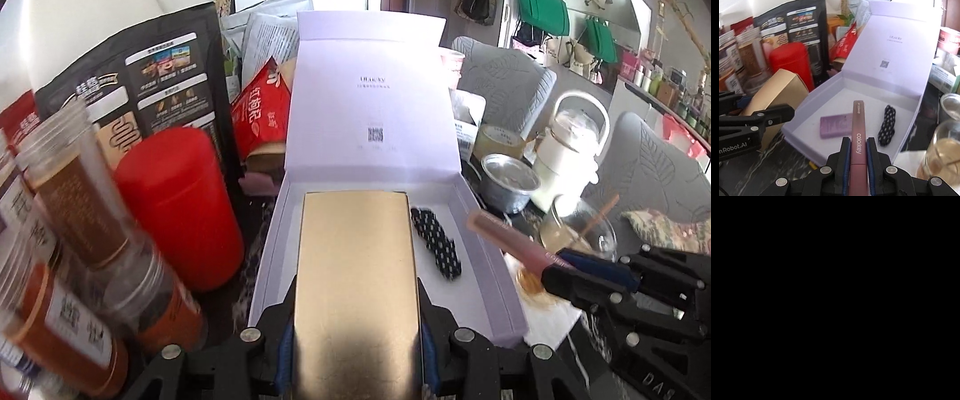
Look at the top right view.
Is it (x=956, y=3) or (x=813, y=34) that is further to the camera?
(x=956, y=3)

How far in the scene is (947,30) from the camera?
0.33 m

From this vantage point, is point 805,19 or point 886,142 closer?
point 886,142

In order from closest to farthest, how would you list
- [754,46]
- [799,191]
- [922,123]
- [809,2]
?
[799,191] → [754,46] → [922,123] → [809,2]

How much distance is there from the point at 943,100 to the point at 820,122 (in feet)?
0.92

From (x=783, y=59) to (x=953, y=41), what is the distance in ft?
1.55

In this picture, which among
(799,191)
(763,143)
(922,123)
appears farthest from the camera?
(922,123)

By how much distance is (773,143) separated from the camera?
0.29m

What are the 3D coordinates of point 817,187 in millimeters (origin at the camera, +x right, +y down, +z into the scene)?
(-12, 43, 61)

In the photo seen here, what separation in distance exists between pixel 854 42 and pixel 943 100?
0.956 ft

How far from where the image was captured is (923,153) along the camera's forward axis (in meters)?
0.22

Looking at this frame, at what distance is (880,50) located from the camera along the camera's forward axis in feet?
1.17

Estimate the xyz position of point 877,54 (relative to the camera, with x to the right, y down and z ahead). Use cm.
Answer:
(9.5, -11.3, 35.6)

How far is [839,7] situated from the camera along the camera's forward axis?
570 millimetres

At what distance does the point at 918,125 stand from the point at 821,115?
226 millimetres

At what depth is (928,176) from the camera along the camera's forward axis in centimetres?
13.8

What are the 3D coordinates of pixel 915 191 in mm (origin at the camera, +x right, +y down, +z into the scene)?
(37, 48, 55)

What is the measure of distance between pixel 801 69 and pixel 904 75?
0.794ft

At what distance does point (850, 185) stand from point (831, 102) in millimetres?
304

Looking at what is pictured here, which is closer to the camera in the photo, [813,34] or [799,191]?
[799,191]

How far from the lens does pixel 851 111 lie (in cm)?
34.2

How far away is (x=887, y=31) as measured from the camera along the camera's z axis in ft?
1.20

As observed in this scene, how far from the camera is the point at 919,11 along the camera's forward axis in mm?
307
